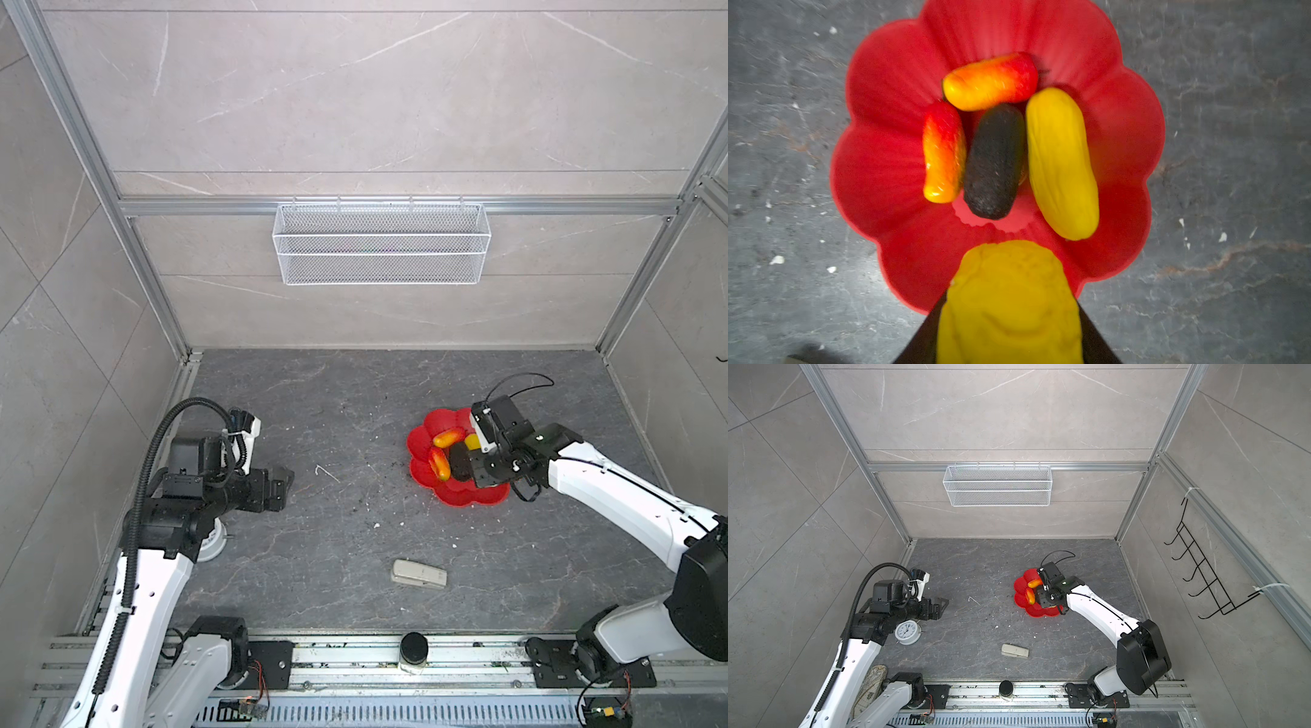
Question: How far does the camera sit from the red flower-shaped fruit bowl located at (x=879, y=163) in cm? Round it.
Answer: 17 centimetres

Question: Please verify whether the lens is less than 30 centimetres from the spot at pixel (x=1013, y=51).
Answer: yes

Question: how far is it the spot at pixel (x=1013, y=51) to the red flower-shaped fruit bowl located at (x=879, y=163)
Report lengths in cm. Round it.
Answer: 15 centimetres

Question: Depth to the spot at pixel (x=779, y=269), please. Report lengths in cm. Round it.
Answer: 20 centimetres

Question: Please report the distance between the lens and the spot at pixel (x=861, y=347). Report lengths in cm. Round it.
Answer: 21 centimetres

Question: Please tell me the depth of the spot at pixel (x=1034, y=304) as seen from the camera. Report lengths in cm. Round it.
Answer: 6 centimetres

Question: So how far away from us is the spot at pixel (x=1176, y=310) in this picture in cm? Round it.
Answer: 22 centimetres

